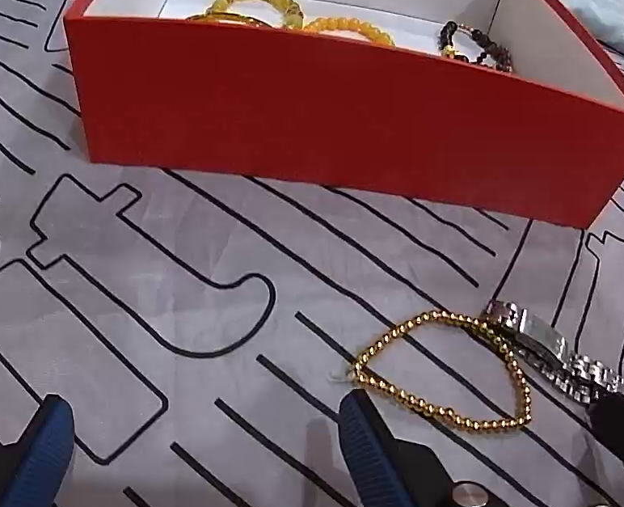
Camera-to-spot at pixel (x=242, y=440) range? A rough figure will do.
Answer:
The camera sees the spot at pixel (x=242, y=440) at a depth of 0.13 meters.
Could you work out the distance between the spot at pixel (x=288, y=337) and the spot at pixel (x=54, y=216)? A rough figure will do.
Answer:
The distance separating the spot at pixel (x=288, y=337) and the spot at pixel (x=54, y=216) is roughly 0.09 meters.
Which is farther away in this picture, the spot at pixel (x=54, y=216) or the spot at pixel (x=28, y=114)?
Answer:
Comparing the spot at pixel (x=54, y=216) with the spot at pixel (x=28, y=114), the object at greater depth is the spot at pixel (x=28, y=114).
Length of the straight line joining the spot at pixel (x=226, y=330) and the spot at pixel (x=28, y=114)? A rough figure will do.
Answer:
The distance of the spot at pixel (x=226, y=330) from the spot at pixel (x=28, y=114) is about 0.14 meters.
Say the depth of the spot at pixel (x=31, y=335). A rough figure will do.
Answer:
The spot at pixel (x=31, y=335) has a depth from the camera of 0.13 meters.
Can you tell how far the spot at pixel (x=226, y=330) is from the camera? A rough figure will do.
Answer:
The z-distance from the camera to the spot at pixel (x=226, y=330) is 0.15 meters.
